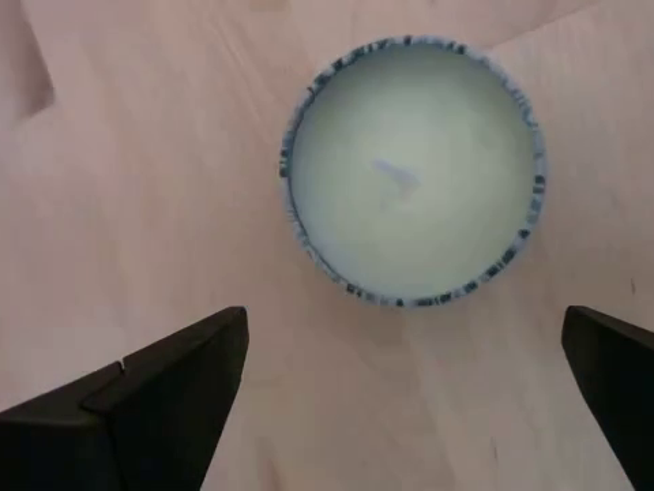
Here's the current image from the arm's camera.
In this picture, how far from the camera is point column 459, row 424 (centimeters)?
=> 14 centimeters
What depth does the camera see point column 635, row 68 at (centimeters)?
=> 11 centimeters
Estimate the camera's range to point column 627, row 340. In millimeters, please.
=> 79 millimeters
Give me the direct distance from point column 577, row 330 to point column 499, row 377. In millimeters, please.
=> 40 millimeters
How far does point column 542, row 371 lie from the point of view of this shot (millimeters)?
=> 126 millimeters
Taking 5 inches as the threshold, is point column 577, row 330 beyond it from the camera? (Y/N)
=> N
